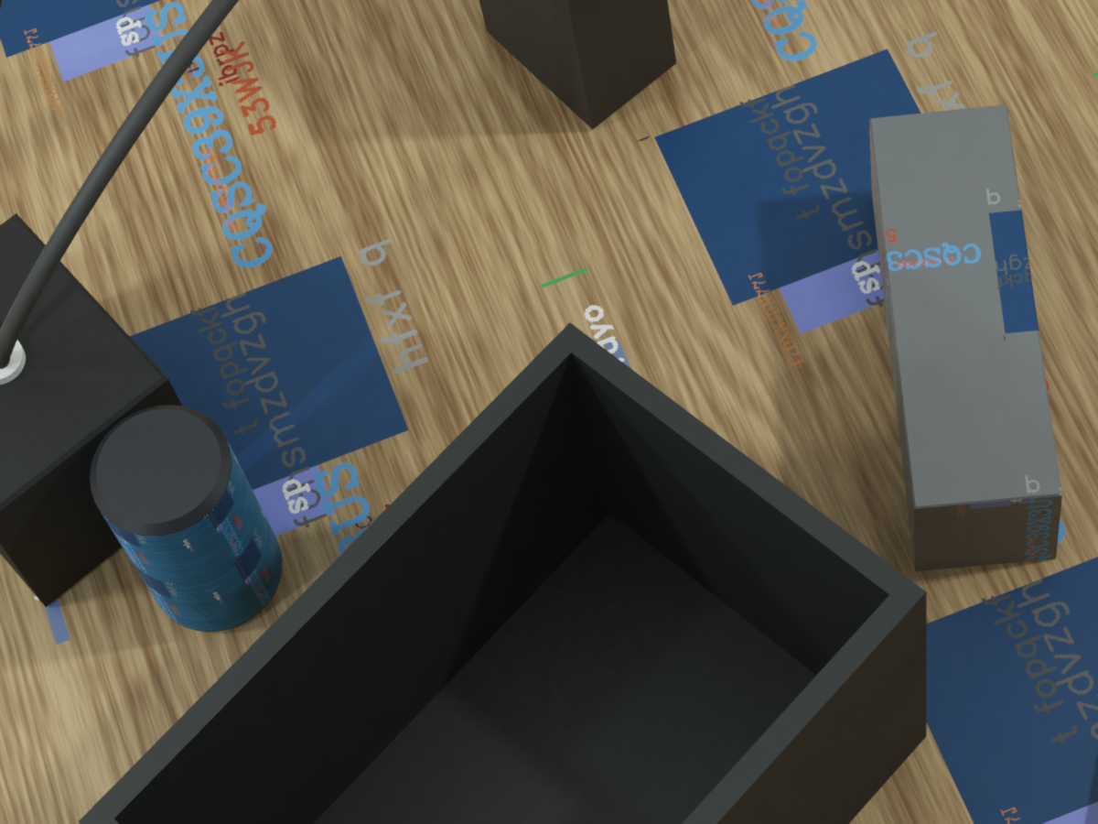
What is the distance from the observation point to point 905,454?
4.311 ft

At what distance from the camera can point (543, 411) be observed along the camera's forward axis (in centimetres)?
123.3

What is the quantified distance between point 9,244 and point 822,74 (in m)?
0.431

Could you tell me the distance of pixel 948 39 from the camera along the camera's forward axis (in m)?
1.470

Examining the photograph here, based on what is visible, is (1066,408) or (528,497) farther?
(1066,408)

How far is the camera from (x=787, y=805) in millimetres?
1181

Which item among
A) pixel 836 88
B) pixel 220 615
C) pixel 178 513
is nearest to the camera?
pixel 178 513

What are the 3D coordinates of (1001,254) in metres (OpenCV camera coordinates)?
(0.214, -0.074, 1.326)

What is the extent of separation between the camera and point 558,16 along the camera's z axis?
1.393m

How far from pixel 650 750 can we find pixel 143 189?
1.384 feet

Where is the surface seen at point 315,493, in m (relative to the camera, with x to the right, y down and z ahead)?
(-0.117, 0.041, 1.394)

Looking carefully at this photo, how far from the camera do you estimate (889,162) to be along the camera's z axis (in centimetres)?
135.6

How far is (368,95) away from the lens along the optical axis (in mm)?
1499

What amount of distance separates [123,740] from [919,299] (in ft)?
1.426

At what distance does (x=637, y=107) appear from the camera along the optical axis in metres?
1.475

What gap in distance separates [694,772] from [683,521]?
118 millimetres

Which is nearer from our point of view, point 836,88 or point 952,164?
point 952,164
